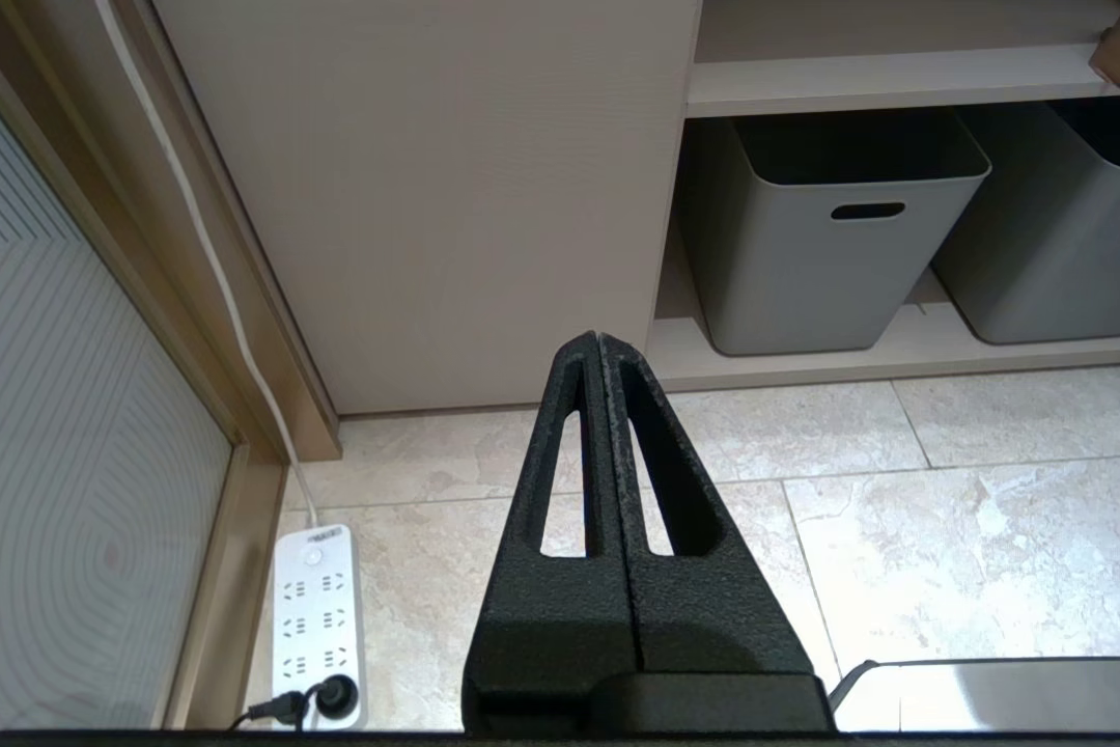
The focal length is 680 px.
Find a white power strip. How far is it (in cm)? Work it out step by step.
Position in the image: (315, 592)
Endpoints: (273, 632), (361, 625)
Size in the image = sqrt((361 - 273)**2 + (632 - 625)**2) = 88 px
True size ~ 9.7 cm
Distance = focal length * true size / size in the image = 680 * 9.7 / 88 = 75.0 cm
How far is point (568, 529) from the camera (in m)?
0.851
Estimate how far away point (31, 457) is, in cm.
47.0
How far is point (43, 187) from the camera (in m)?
0.491
